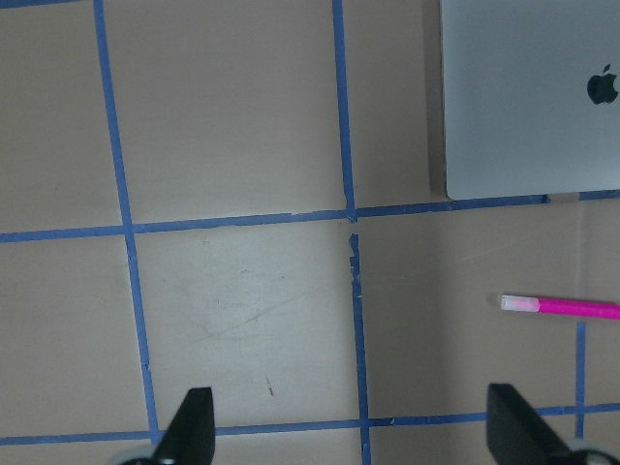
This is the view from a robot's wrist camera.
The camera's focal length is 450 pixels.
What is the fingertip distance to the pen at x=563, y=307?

406 millimeters.

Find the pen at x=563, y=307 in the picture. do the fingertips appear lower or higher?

Lower.

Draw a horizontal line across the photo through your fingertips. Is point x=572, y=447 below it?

Yes.

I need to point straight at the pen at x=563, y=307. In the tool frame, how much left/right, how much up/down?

Right by 251 millimeters, then down by 56 millimeters.

